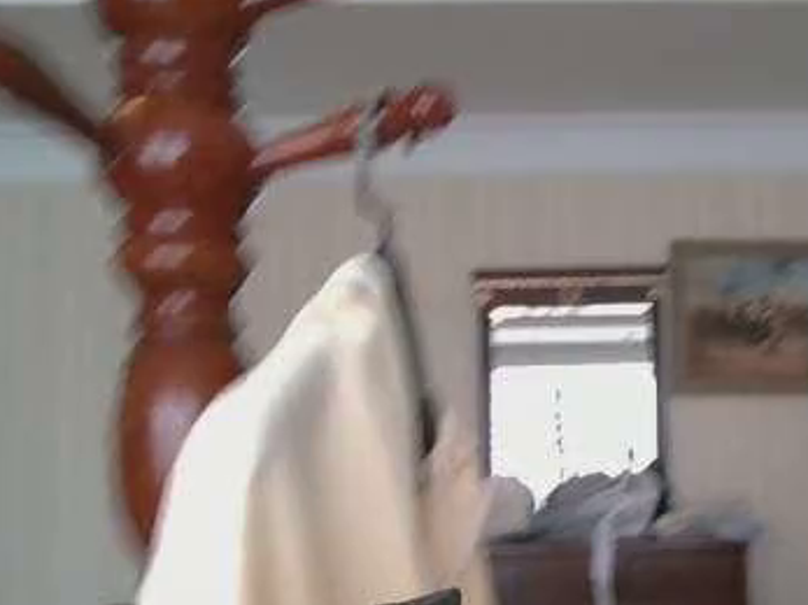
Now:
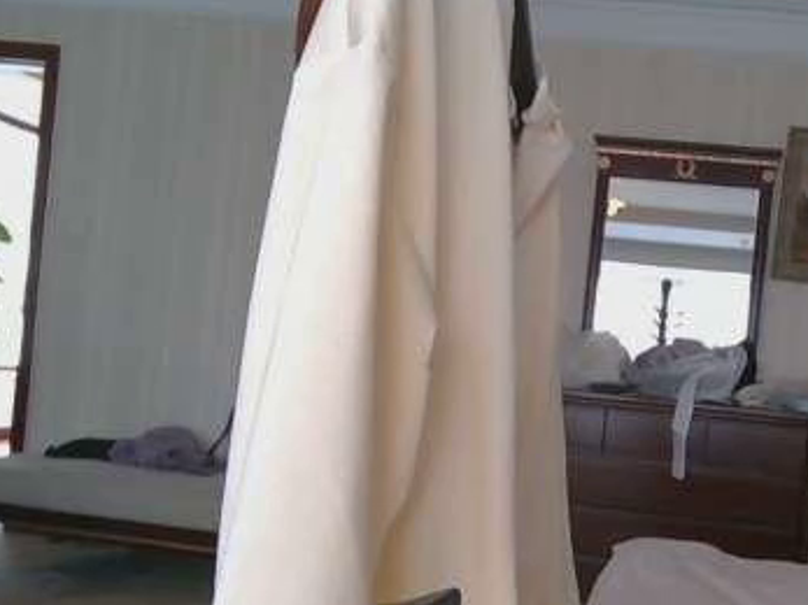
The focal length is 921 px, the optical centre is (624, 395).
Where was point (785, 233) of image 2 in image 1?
[680, 349]
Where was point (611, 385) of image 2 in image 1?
[521, 533]
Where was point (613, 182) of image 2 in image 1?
[495, 312]
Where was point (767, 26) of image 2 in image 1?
[634, 144]
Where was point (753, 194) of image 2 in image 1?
[642, 308]
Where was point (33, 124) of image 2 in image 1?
out of view
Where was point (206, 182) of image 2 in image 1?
[48, 360]
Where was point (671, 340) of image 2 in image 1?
[578, 476]
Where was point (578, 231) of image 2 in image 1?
[466, 370]
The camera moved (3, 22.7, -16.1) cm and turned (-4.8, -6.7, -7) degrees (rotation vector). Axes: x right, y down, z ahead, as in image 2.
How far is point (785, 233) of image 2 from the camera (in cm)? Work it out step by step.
In image 1: (680, 349)
Lens distortion: small
Without the rotation = (680, 349) rotated by (4.8, 6.7, 7) degrees = (800, 284)
Parallax in y = 284 - 233 = 51 px
Pixels from centre = 284 - 395 = -111 px
Depth = (focal length * move down - pixels from centre * move ahead) / parallax = (921 * 22.7 - (-111) * (-16.1)) / 51 = (20906.7 - 1787.1) / 51 = 19119.6 / 51 = 374.9 cm
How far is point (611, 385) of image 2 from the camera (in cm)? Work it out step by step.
In image 1: (521, 533)
Lens distortion: small
Without the rotation = (521, 533) rotated by (4.8, 6.7, 7) degrees = (618, 448)
Parallax in y = 448 - 385 = 63 px
Pixels from centre = 448 - 395 = 53 px
Depth = (focal length * move down - pixels from centre * move ahead) / parallax = (921 * 22.7 - 53 * (-16.1)) / 63 = (20906.7 - (-853.3)) / 63 = 21760 / 63 = 345.4 cm
